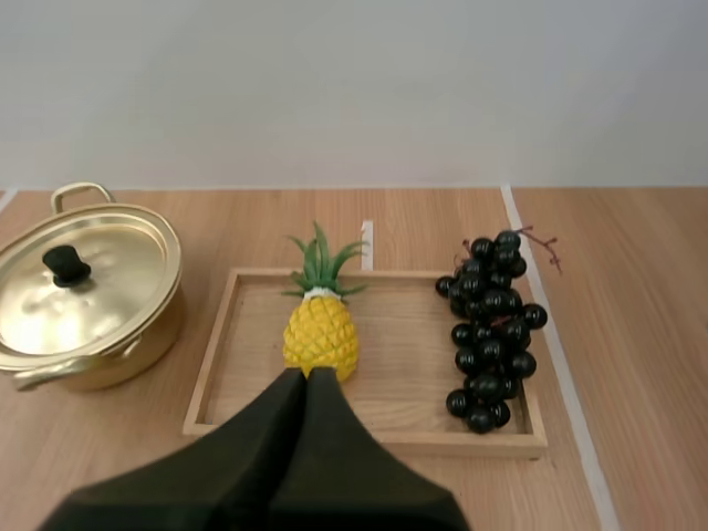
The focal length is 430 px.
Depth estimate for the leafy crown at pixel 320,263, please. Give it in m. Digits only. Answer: 0.363
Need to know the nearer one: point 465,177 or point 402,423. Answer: point 402,423
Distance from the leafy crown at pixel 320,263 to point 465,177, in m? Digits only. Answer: 0.237
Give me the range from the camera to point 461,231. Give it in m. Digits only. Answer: 0.467
